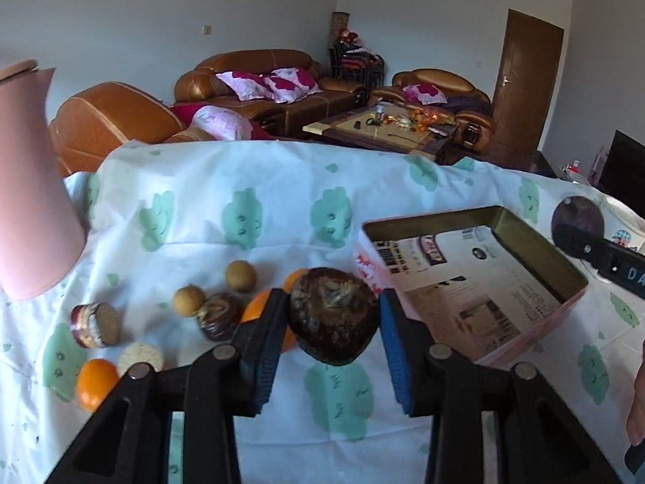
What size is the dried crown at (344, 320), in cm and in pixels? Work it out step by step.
Real span: about 3.5 cm
Opposite edges: (289, 302), (376, 331)
Span in pixels = sqrt((376 - 289)^2 + (331 - 302)^2) = 92 px
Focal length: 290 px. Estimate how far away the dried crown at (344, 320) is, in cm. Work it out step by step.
Depth = focal length * real span / span in pixels = 290 * 3.5 / 92 = 11.0 cm
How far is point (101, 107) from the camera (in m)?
0.806
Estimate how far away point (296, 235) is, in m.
0.288
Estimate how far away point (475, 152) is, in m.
3.010
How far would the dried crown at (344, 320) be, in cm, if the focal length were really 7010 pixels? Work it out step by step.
Depth = focal length * real span / span in pixels = 7010 * 3.5 / 92 = 266.7 cm
